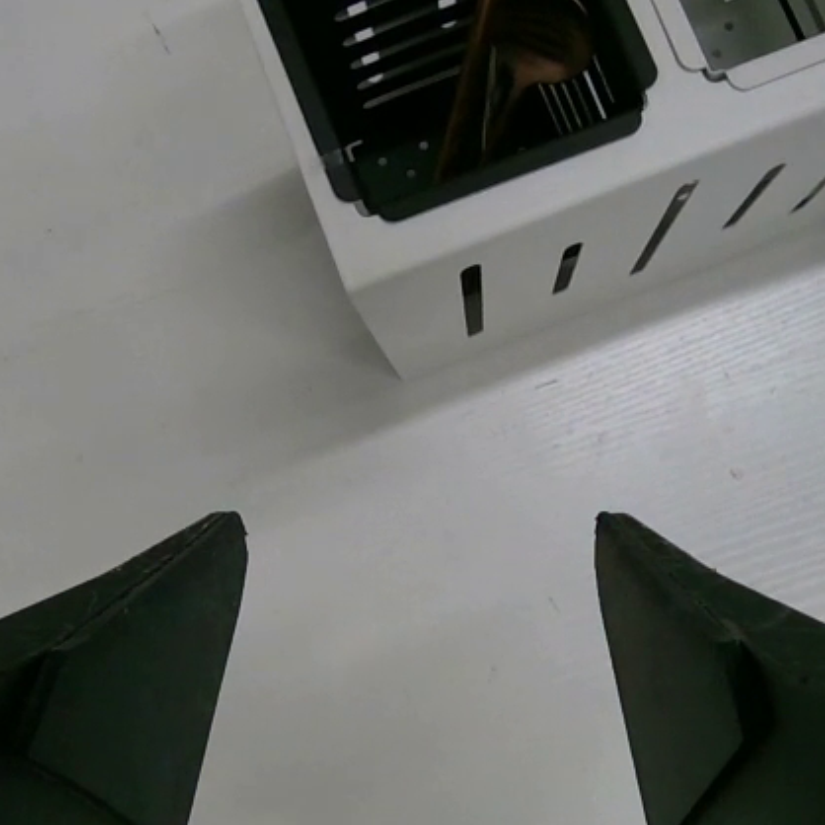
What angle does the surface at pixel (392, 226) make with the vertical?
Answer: 86 degrees.
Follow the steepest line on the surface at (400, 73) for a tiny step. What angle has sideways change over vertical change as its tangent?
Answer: 1 degree.
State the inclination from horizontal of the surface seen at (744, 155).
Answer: 90 degrees.
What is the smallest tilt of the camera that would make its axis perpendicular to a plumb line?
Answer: 79 degrees.
